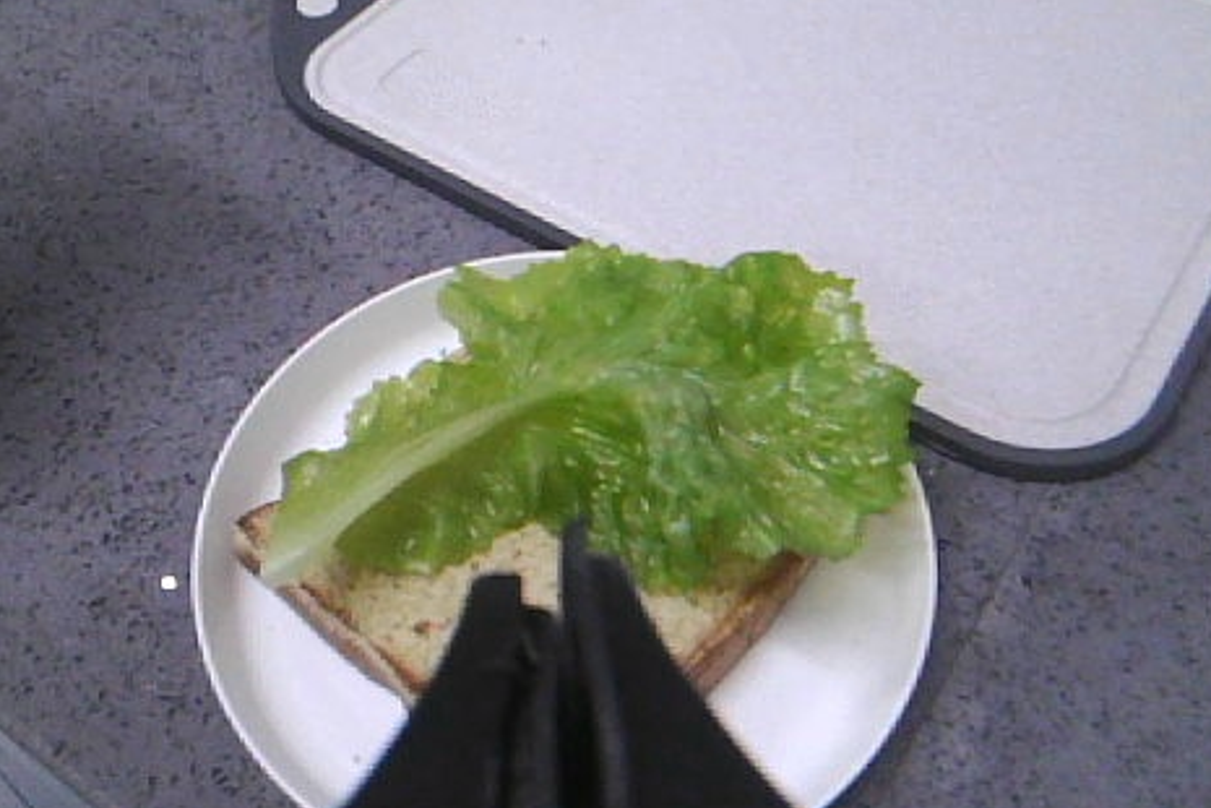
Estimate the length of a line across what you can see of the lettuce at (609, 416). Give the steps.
Physical span ≈ 13.6 cm
Edge pixels: (349, 413), (906, 420)
Span in the image = sqrt((906 - 349)^2 + (420 - 413)^2) = 557 px
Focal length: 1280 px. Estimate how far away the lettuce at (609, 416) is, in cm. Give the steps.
Distance from the camera = focal length * physical span / span in the image = 1280 * 13.6 / 557 = 31.3 cm
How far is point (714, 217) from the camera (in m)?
0.41
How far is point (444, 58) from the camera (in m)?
0.47
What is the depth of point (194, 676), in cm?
31.9
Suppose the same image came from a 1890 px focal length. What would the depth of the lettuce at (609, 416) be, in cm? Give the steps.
Distance from the camera = focal length * physical span / span in the image = 1890 * 13.6 / 557 = 46.1 cm
